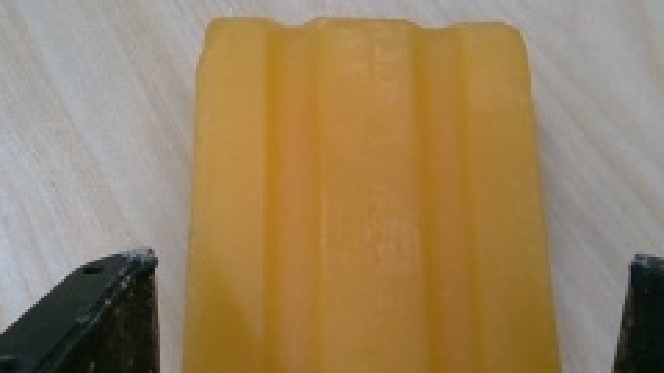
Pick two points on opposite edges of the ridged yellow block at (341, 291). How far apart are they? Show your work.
True size ~ 7.0 cm
Edge pixels: (189, 291), (549, 291)
Apparent size = 549 - 189 = 360 px
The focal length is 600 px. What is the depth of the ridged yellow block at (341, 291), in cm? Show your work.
Depth = focal length * true size / apparent size = 600 * 7.0 / 360 = 11.7 cm
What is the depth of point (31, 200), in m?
0.147
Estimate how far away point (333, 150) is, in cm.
12.2
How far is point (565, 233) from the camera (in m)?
0.150
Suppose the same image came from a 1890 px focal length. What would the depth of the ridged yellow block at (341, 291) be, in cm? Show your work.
Depth = focal length * true size / apparent size = 1890 * 7.0 / 360 = 36.8 cm
